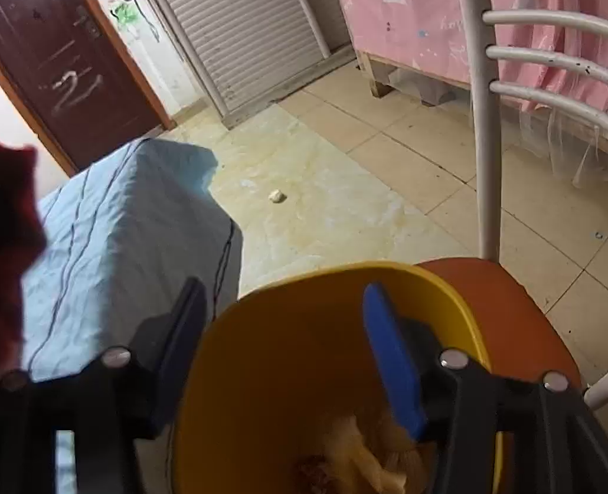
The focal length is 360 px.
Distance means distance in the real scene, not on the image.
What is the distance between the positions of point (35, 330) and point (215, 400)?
156 millimetres

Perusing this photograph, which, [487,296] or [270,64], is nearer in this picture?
[487,296]

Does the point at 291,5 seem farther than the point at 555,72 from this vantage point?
Yes

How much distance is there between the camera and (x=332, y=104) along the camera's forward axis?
177.9 centimetres

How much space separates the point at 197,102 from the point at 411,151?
1743 mm

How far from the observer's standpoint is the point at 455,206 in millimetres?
1083

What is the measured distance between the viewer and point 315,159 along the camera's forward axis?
151.6 cm

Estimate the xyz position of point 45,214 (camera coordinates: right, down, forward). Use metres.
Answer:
(-0.258, -0.025, 0.297)

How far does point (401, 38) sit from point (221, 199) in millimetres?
1026

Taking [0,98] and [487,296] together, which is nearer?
[487,296]

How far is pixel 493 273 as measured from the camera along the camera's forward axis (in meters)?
0.448

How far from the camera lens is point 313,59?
6.473 ft

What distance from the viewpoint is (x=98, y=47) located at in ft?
6.186

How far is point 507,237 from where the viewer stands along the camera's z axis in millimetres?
939

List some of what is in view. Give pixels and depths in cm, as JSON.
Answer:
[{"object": "orange chair seat", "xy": [509, 303], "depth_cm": 39.7}, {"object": "yellow bin", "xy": [273, 421], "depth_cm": 35.7}]

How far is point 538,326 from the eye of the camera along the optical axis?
367 mm

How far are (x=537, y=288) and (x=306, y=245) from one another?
74.1 centimetres

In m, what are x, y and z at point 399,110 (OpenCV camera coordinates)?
(0.440, -0.607, 1.519)
